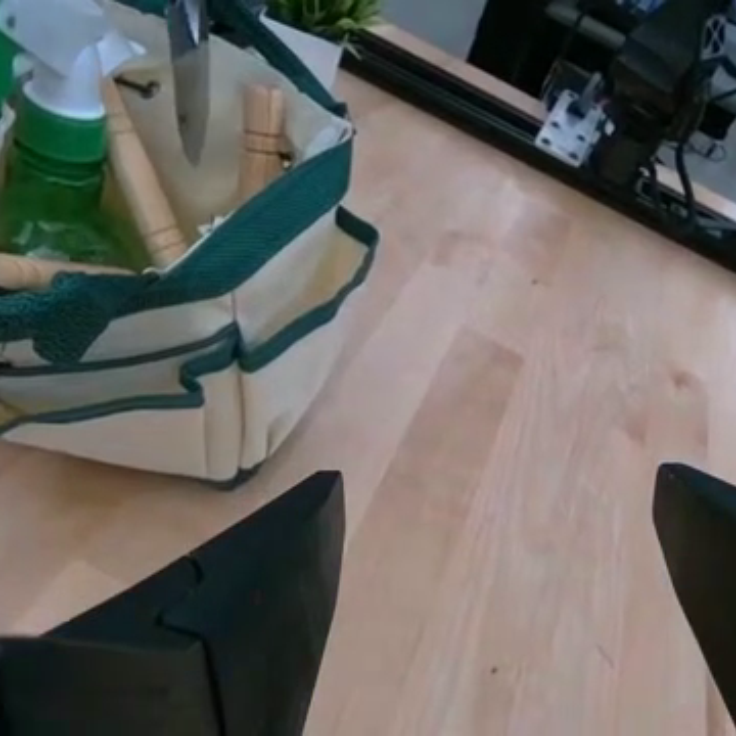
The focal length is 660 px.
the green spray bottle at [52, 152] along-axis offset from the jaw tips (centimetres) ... 16.1
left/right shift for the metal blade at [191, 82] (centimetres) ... left by 11.4
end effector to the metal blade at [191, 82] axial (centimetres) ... 20.8
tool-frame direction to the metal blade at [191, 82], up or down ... up
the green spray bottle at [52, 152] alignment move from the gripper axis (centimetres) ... left by 15.3, up by 5.0
